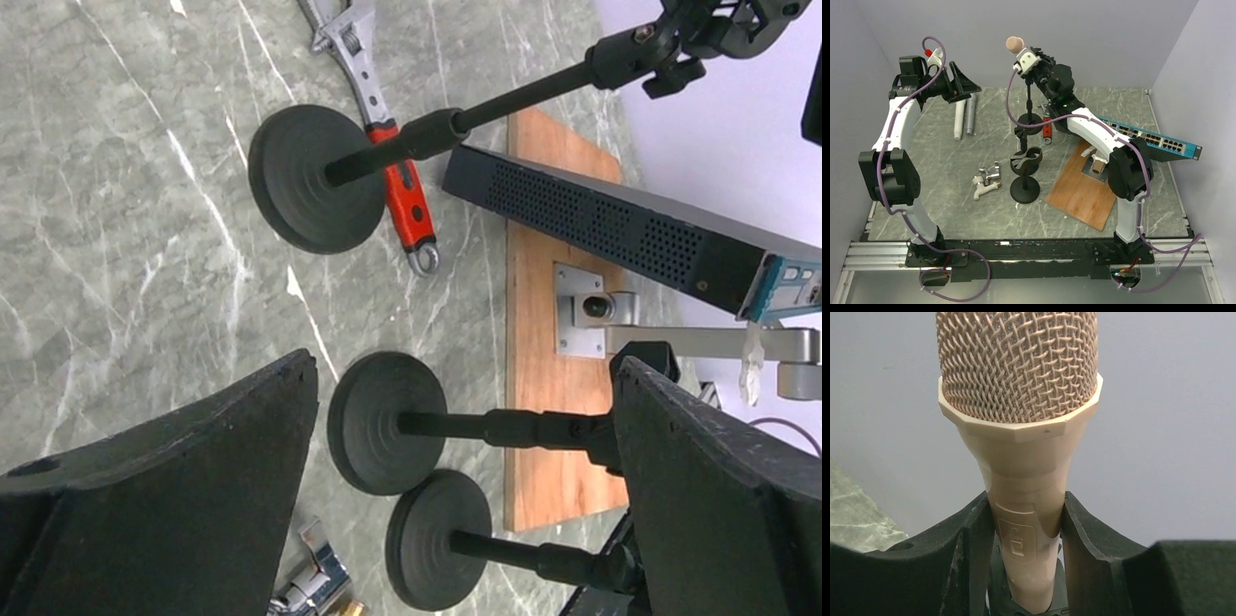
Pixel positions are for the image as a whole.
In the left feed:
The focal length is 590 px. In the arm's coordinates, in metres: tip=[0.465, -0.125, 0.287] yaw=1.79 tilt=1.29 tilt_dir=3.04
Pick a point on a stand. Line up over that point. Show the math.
Stand: pixel (307, 178)
Spot straight below the gripper: (118, 407)
Error right in the picture ≈ 0.087 m
Error up in the picture ≈ 0.161 m
Picture right, in the arm's axes = (cos(yaw), sin(yaw)) = (cos(1.79), sin(1.79)) = (-0.217, 0.976)
Picture up, in the arm's axes = (-sin(yaw), cos(yaw)) = (-0.976, -0.217)
Move = error right · picture right + error up · picture up = 0.087 · (-0.217, 0.976) + 0.161 · (-0.976, -0.217) = (-0.176, 0.050) m
Target = tip + move = (0.465, -0.125) + (-0.176, 0.050) = (0.289, -0.075) m
Distance to move = √((-0.176)² + 0.050²) = 0.183 m
Lined up before moving (within 0.02 m)? 0.183 ≥ 0.02, so no
